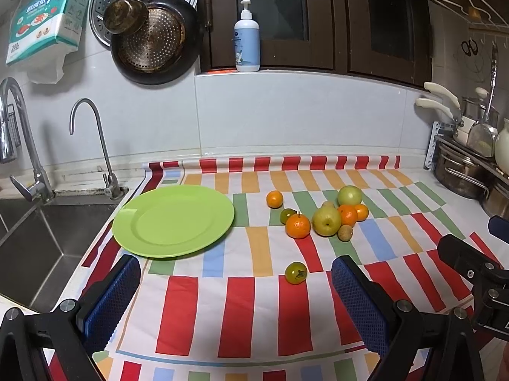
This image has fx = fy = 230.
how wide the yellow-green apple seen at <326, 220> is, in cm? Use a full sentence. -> Width-wise, the yellow-green apple seen at <326, 220> comes in at 5.1 cm.
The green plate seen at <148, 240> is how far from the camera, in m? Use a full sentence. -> The distance from the camera to the green plate seen at <148, 240> is 0.359 m.
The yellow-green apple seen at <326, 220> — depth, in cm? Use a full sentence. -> The yellow-green apple seen at <326, 220> has a depth from the camera of 34.3 cm.
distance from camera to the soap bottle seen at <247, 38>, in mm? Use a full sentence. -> The distance from the camera to the soap bottle seen at <247, 38> is 457 mm.
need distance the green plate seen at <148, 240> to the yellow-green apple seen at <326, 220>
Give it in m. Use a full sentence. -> The Euclidean distance from the green plate seen at <148, 240> to the yellow-green apple seen at <326, 220> measures 0.289 m.
